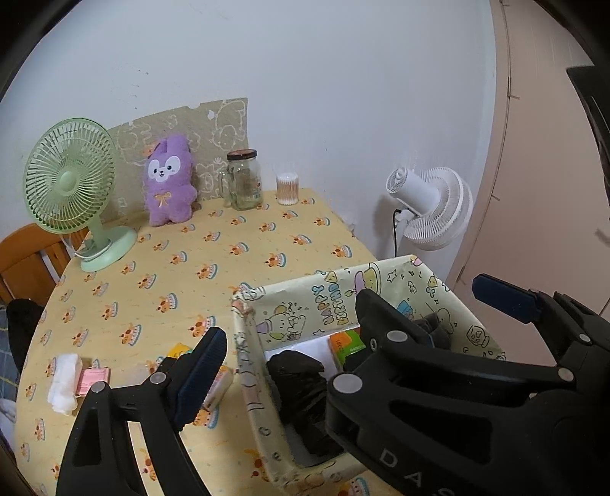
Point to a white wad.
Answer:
[63, 378]

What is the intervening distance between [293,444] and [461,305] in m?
0.19

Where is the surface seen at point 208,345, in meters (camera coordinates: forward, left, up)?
(0.092, 0.043, -0.034)

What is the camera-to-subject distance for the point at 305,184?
677mm

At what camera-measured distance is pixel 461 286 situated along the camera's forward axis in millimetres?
1107

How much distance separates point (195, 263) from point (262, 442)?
0.34m

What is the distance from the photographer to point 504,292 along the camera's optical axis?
107 millimetres

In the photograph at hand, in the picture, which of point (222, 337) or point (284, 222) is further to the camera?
point (284, 222)

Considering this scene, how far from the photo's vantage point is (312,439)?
150 mm

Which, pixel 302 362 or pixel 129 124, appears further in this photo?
pixel 129 124

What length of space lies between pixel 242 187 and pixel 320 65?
41.0 centimetres

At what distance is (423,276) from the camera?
0.22 meters

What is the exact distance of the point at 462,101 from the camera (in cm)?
61.4

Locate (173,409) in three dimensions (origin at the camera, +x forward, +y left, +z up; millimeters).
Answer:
(59, 45, -48)

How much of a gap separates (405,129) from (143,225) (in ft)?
2.82

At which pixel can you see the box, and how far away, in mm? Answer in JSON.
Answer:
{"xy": [381, 279], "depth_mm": 231}

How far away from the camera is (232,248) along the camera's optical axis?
41.4 centimetres

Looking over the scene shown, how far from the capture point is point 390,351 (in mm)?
66

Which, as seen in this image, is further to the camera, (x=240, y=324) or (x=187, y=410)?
(x=240, y=324)
